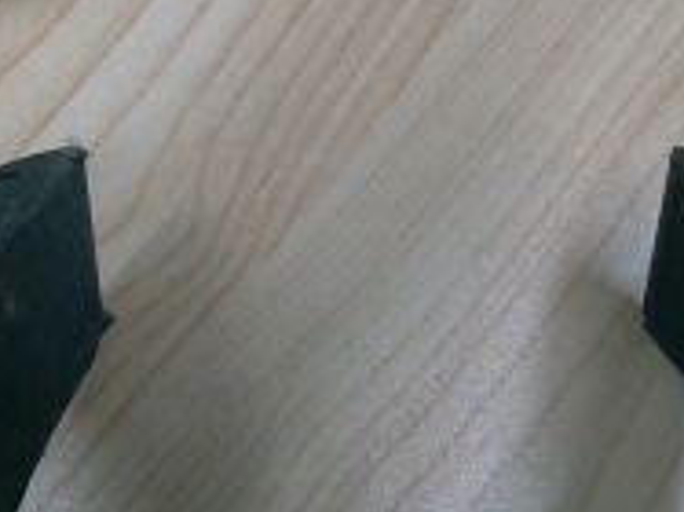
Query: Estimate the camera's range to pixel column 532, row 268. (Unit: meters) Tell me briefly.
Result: The camera sees pixel column 532, row 268 at a depth of 0.109 meters.
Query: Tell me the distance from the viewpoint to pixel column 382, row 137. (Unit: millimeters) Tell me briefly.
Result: From the viewpoint of this photo, pixel column 382, row 137 is 116 millimeters away.
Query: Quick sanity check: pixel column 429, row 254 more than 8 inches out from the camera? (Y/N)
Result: N
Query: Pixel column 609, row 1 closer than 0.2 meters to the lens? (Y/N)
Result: Y
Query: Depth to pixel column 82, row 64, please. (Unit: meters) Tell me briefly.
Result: Pixel column 82, row 64 is at a depth of 0.119 meters.
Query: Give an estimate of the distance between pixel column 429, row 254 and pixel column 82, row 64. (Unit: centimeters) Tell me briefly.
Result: Measured point to point, pixel column 429, row 254 and pixel column 82, row 64 are 6.0 centimeters apart.
